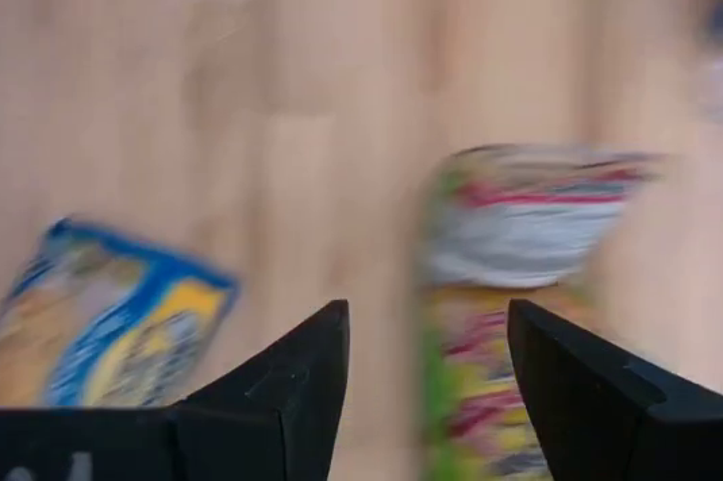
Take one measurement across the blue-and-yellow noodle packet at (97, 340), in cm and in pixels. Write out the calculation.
True size ~ 12.0 cm
Edges: (12, 289), (173, 387)
Size in the image = sqrt((173 - 12)**2 + (387 - 289)**2) = 188 px
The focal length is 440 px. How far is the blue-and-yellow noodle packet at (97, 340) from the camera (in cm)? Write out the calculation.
Distance = focal length * true size / size in the image = 440 * 12.0 / 188 = 28.1 cm
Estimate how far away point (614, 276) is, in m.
0.380
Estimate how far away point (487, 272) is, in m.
0.292
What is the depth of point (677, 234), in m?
0.394
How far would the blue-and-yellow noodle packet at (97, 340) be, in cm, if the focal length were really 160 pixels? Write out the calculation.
Distance = focal length * true size / size in the image = 160 * 12.0 / 188 = 10.2 cm
